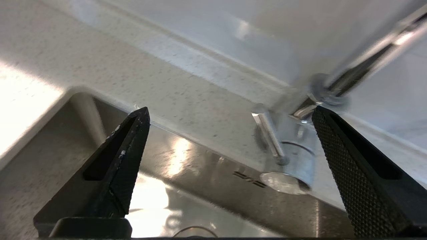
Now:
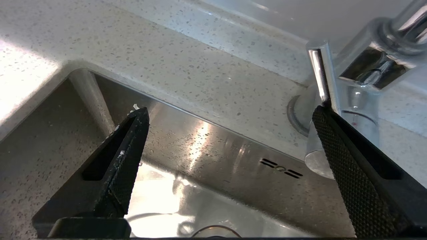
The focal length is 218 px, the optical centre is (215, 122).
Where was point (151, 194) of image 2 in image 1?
[137, 198]
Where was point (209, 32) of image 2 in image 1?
[193, 64]
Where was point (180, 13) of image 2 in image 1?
[169, 48]
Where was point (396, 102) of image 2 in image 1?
hidden
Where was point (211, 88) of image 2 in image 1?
[193, 112]
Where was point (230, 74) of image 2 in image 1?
[209, 100]
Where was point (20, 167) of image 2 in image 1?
[26, 177]
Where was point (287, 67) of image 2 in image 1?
[257, 96]
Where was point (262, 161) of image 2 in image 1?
[234, 173]
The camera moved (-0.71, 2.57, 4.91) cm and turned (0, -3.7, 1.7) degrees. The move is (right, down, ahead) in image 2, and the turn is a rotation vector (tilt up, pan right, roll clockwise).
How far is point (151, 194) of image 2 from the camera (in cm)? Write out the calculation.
Same point in image 1: (137, 198)
Lens distortion: small
Corrected for the turn = (137, 198) rotated by (0, 3.7, -1.7) degrees = (155, 198)
Shift in x = 155 - 151 = 4 px, too small to triangulate
Estimated depth ≈ 38.7 cm
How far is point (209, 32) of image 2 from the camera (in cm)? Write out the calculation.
Same point in image 1: (193, 64)
Lens distortion: small
Corrected for the turn = (193, 64) rotated by (0, 3.7, -1.7) degrees = (205, 65)
Shift in y = 65 - 32 = 33 px
Pixels from centre = 65 - 122 = -57 px
Depth = (focal length * move down - pixels from centre * move ahead) / shift = (218 * 2.57 - (-57) * 4.91) / 33 = (560.26 - (-279.87)) / 33 = 840.13 / 33 = 25.5 cm
